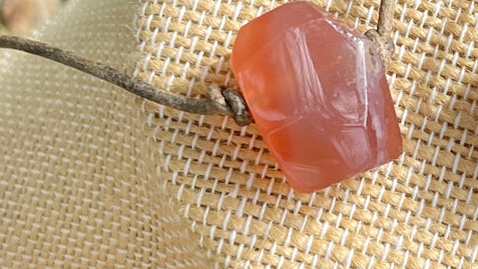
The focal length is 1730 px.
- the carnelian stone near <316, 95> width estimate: 17 millimeters.
